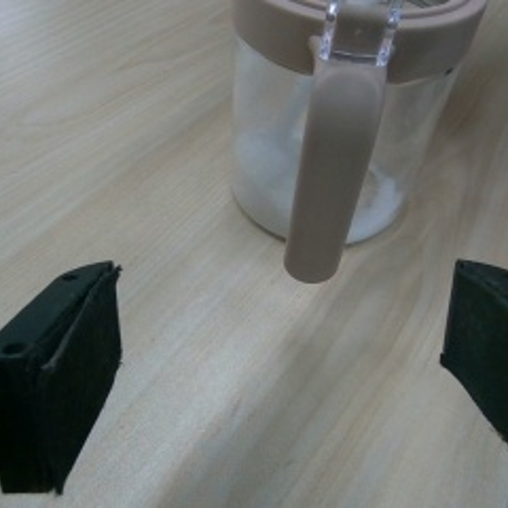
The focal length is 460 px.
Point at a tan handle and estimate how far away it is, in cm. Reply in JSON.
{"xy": [348, 83], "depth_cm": 11.1}
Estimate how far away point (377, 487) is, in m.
0.134
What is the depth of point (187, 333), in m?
0.165
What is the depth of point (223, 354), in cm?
16.0
